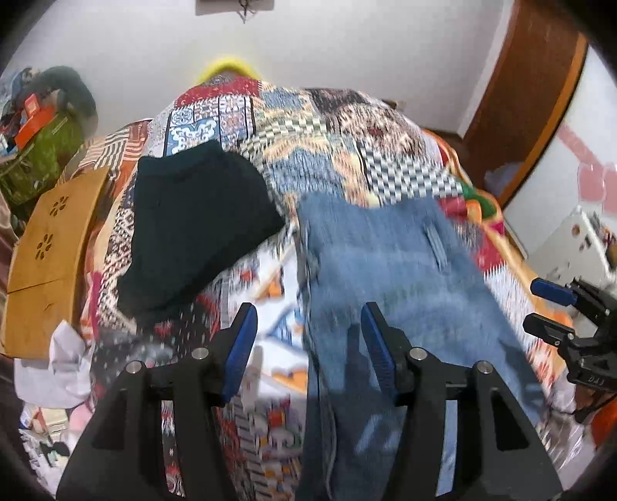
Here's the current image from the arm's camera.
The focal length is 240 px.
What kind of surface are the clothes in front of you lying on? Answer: A bed with a patchwork cover
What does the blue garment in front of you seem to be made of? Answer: It seems to be made of denim.
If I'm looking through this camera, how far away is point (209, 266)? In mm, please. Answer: That's 264 mm.
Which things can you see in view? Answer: I can see a blue denim garment, a folded black garment, a patchwork cover, a tan panel with flower-shaped cutouts, a brown door and black grippers with blue tips.
